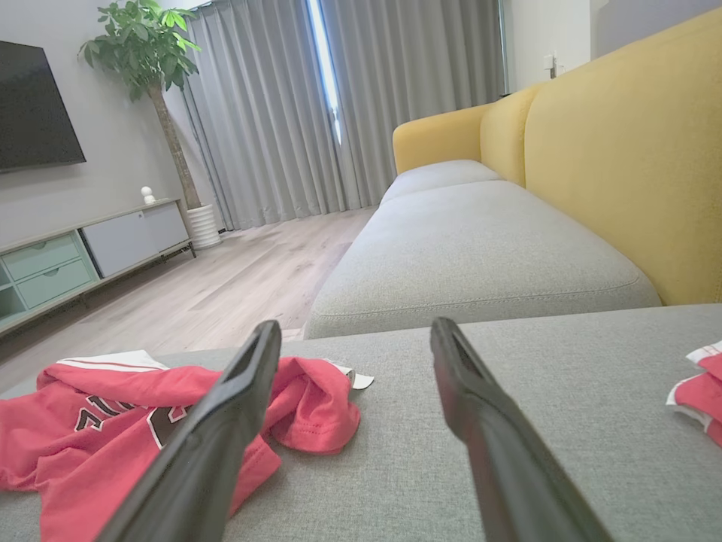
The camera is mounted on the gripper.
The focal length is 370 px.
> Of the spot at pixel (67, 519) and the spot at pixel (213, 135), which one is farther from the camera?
the spot at pixel (213, 135)
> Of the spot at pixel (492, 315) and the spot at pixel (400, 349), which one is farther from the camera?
the spot at pixel (492, 315)
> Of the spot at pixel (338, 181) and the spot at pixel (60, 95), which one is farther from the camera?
the spot at pixel (338, 181)
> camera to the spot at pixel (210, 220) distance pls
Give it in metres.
3.3m
